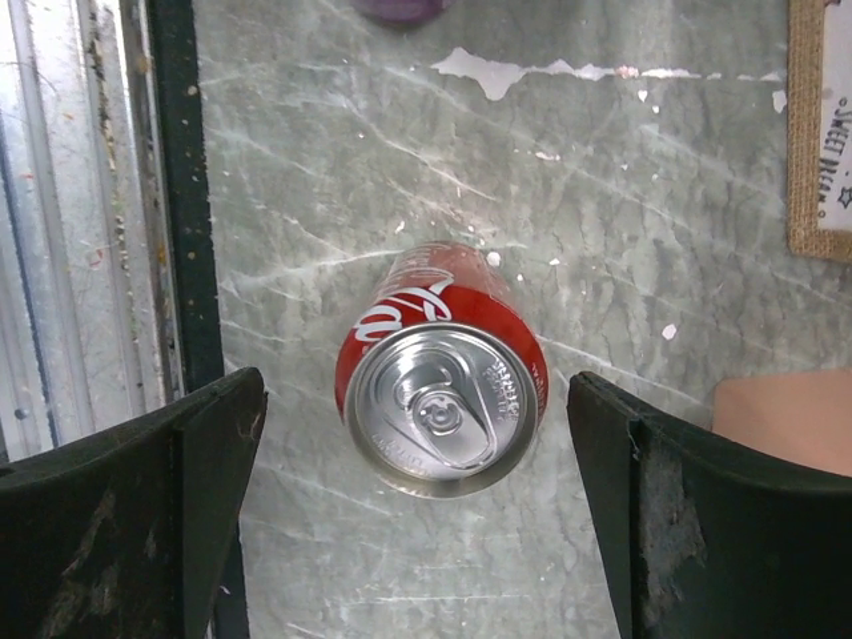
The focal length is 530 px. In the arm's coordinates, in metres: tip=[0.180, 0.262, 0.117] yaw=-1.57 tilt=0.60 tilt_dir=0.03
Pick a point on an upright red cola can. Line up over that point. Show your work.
Upright red cola can: at (442, 397)
Where the gripper would land: (425, 374)
Gap right in the image: about 0.005 m
Gap up in the image: about 0.000 m
Image right, in the arm's axes = (cos(yaw), sin(yaw)) = (cos(-1.57), sin(-1.57)) = (0.001, -1.000)
Image up, in the arm's axes = (-sin(yaw), cos(yaw)) = (1.000, 0.001)
Move = gap right * image right + gap up * image up = 0.005 * (0.001, -1.000) + 0.000 * (1.000, 0.001) = (0.000, -0.005) m
Goal = tip + move = (0.180, 0.262) + (0.000, -0.005) = (0.180, 0.257) m
Distance to move = sqrt(0.000^2 + (-0.005)^2) = 0.005 m
Lined up already (within 0.02 m)? 0.005 < 0.02, so yes
